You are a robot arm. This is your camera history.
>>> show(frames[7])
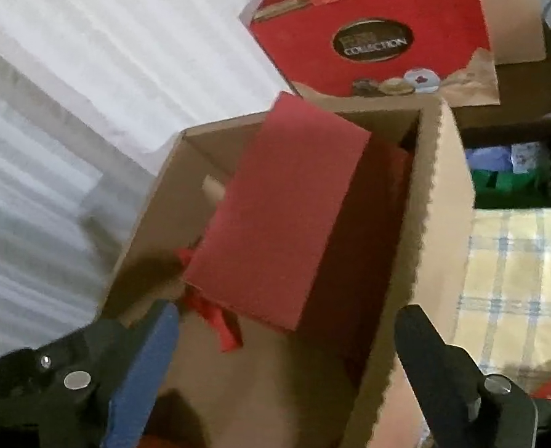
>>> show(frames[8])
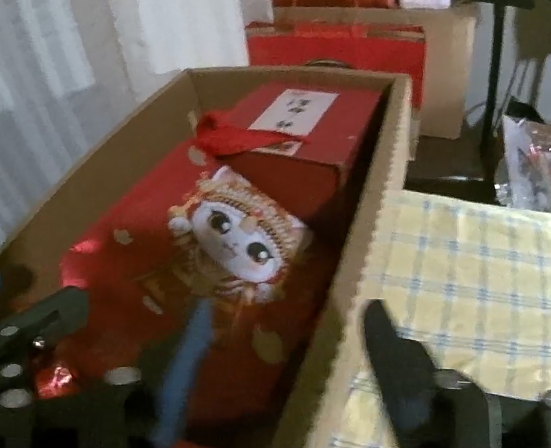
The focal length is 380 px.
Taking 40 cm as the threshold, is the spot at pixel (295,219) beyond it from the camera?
no
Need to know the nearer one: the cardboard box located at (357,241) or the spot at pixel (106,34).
the cardboard box located at (357,241)
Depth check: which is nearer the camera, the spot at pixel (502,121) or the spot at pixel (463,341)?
the spot at pixel (463,341)
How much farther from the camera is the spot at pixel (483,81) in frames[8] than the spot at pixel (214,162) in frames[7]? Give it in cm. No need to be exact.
55 cm
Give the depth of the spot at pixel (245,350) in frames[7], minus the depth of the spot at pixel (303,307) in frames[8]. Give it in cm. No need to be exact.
6 cm
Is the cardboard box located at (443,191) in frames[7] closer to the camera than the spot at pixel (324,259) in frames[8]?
yes
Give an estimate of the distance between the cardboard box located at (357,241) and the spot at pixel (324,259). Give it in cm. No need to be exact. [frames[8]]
10 cm
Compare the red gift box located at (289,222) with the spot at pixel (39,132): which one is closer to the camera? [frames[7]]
the red gift box located at (289,222)
